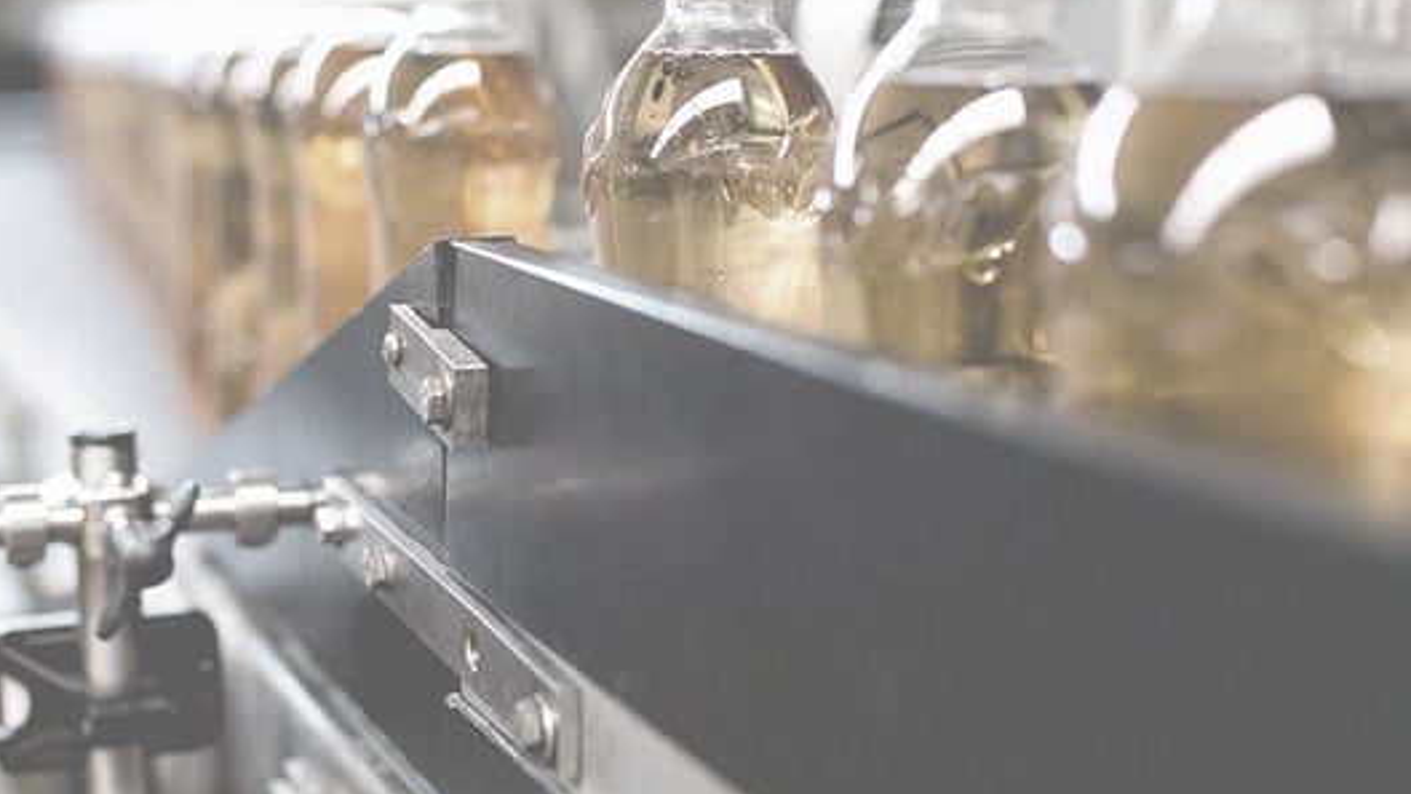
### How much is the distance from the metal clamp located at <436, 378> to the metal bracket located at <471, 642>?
Roughly 0.050 m.

